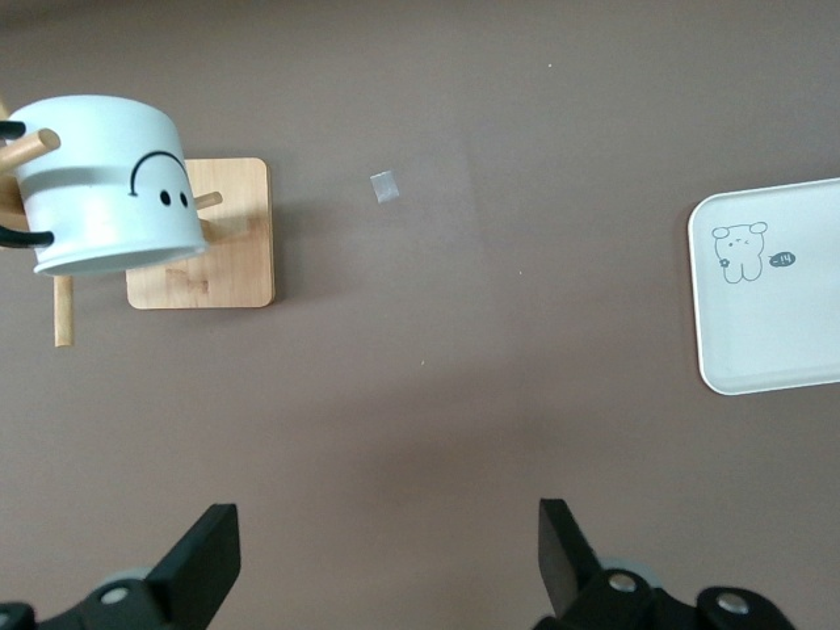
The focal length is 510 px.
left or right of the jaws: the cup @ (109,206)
left

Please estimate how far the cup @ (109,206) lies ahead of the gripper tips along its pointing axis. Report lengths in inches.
approx. 4.9 in

